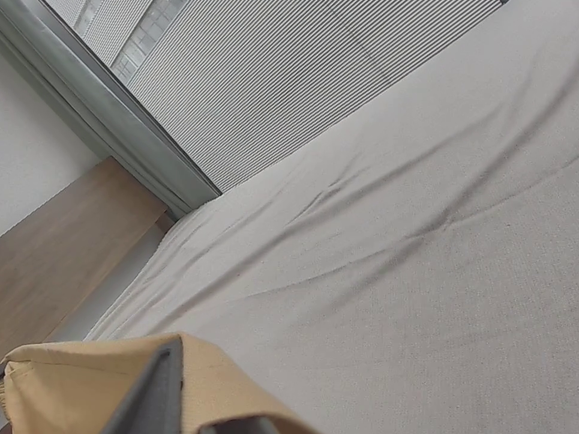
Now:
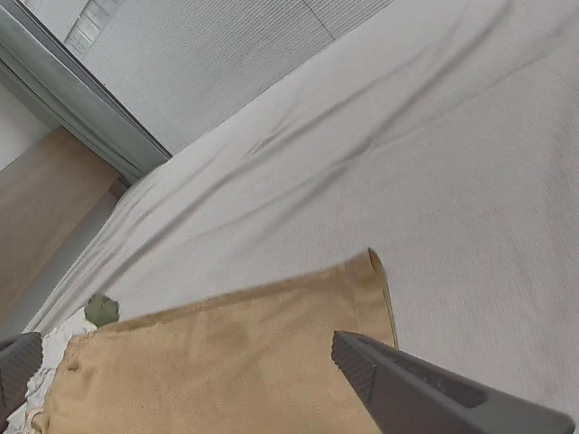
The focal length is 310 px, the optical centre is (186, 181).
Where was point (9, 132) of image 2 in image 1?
[60, 160]
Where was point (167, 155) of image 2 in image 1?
[216, 191]
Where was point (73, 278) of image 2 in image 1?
[118, 314]
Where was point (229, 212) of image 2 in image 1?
[293, 273]
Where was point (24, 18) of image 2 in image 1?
[76, 47]
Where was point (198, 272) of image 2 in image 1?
[261, 336]
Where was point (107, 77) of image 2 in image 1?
[159, 111]
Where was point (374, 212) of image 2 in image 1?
[453, 299]
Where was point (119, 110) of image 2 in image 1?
[170, 144]
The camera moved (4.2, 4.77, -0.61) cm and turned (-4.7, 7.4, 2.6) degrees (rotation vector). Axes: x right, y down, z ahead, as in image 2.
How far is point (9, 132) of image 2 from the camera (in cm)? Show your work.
Match in image 1: (60, 160)
Lens distortion: too large to triangulate
Estimated depth ≈ 131.6 cm
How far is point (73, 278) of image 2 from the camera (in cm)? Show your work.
Match in image 1: (118, 314)
Lens distortion: too large to triangulate
Estimated depth ≈ 96.0 cm
